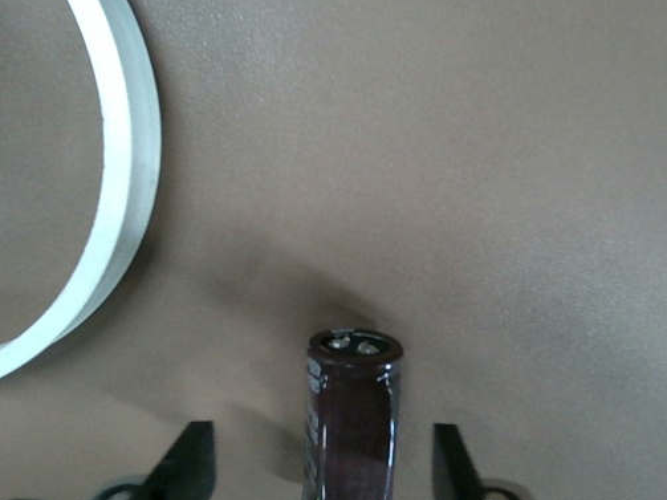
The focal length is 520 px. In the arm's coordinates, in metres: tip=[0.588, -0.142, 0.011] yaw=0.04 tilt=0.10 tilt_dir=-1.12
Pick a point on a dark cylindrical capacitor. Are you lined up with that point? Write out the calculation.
Dark cylindrical capacitor: pixel (352, 438)
Where the gripper would land: (322, 462)
Gap right in the picture ≈ 0.009 m
Gap up in the picture ≈ 0.016 m
Picture right, in the arm's axes = (cos(yaw), sin(yaw)) = (cos(0.04), sin(0.04)) = (0.999, 0.040)
Picture up, in the arm's axes = (-sin(yaw), cos(yaw)) = (-0.040, 0.999)
Move = gap right × picture right + gap up × picture up = 0.009 × (0.999, 0.040) + 0.016 × (-0.040, 0.999) = (0.008, 0.016) m
Goal = tip + move = (0.588, -0.142) + (0.008, 0.016) = (0.596, -0.126) m
Distance to move = √(0.008² + 0.016²) = 0.018 m
Lined up (within 0.02 m)? 0.018 < 0.02, so yes
